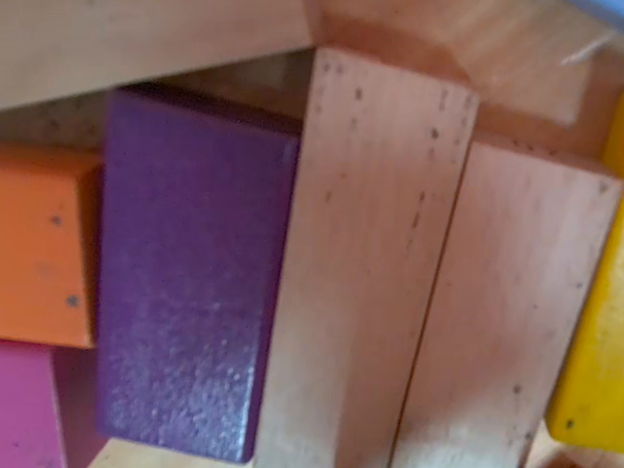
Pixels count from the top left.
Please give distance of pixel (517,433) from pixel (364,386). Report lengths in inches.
Looks like 1.1 inches.
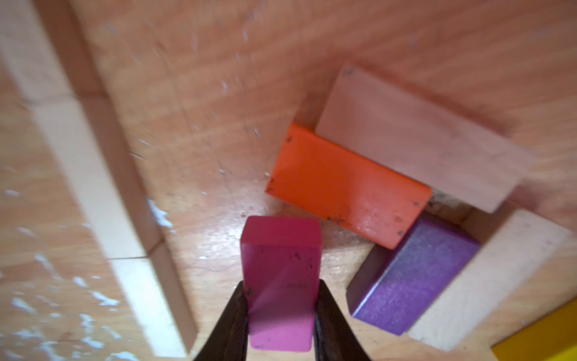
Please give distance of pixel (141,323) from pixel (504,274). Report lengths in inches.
Looks like 7.6 inches.
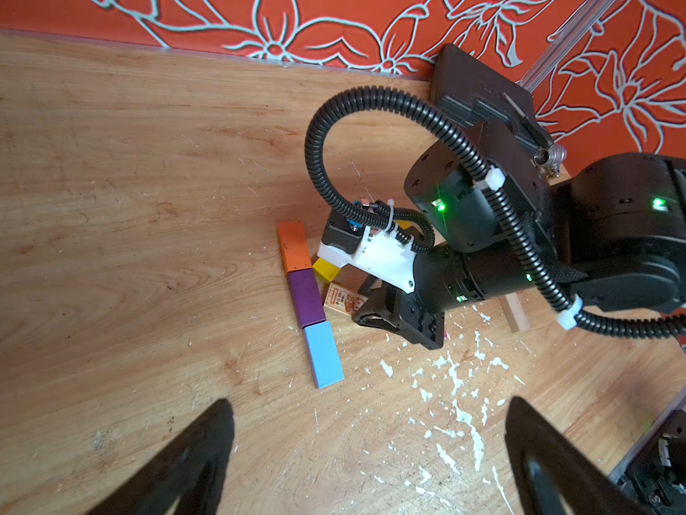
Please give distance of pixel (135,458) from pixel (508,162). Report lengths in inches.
Looks like 13.6 inches.
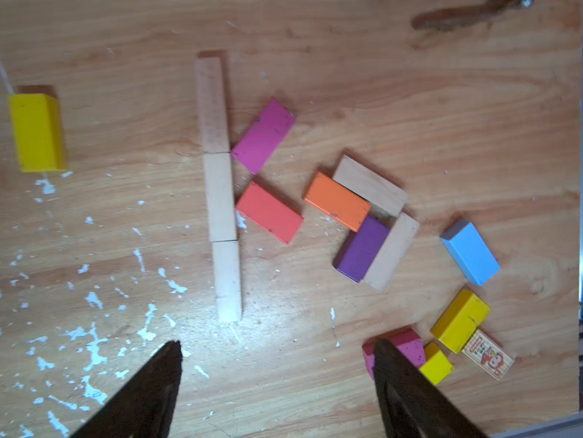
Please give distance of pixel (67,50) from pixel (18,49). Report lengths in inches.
Looks like 1.6 inches.
